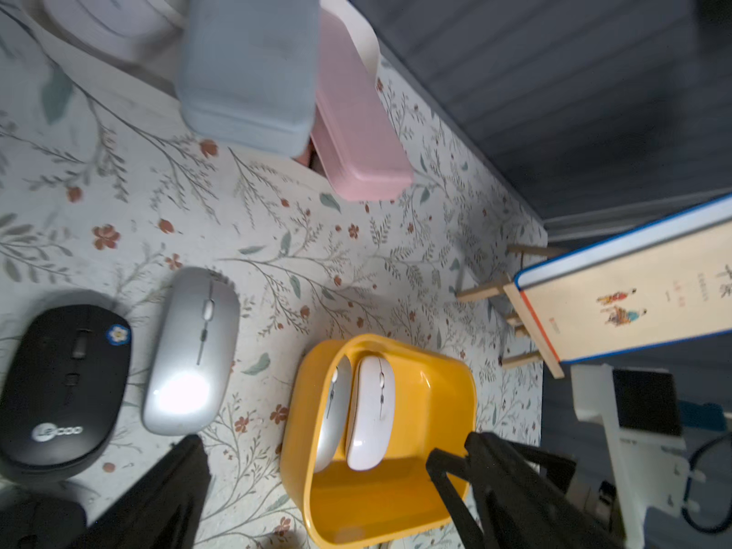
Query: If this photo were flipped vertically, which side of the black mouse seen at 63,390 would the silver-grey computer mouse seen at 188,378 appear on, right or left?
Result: Right
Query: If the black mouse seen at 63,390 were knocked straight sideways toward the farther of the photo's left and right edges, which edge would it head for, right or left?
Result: Right
